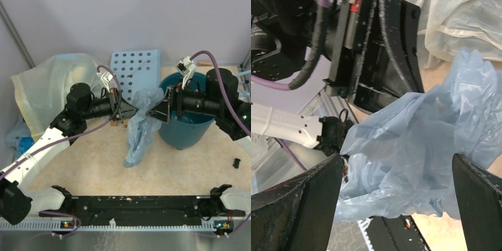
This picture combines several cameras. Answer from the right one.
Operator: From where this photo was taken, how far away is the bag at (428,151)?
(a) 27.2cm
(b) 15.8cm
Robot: b
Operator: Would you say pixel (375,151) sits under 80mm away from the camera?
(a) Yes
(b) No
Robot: b
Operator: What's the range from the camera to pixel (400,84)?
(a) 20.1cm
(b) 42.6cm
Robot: a
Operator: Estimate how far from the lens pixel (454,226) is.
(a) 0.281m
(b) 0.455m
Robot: b
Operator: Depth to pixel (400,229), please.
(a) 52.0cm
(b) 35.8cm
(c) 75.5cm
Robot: a
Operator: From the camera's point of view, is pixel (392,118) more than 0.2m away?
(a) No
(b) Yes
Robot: a
